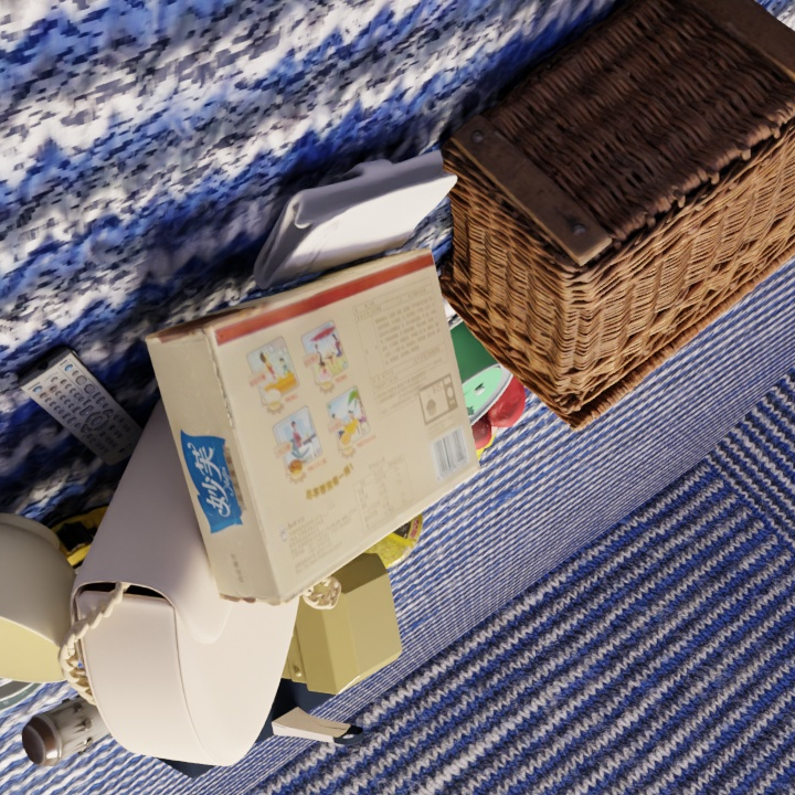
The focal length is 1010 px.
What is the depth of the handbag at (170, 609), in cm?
64.3
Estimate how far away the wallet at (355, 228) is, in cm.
58.7
